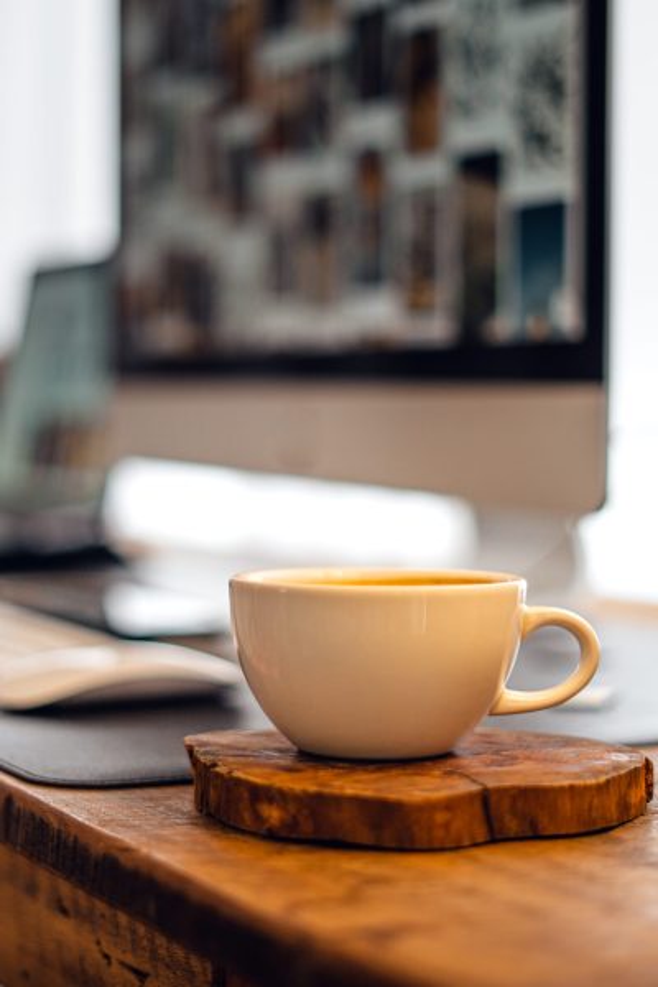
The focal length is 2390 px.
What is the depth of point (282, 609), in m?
0.775
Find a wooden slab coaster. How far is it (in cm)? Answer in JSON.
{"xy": [420, 790], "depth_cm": 73.9}
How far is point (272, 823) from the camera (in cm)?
74.3
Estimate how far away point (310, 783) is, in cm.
74.7
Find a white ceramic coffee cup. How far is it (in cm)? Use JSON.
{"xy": [392, 655], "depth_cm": 76.7}
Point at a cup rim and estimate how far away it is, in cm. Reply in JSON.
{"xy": [374, 579], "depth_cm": 84.0}
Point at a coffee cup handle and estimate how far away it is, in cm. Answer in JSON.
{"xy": [571, 680], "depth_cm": 80.8}
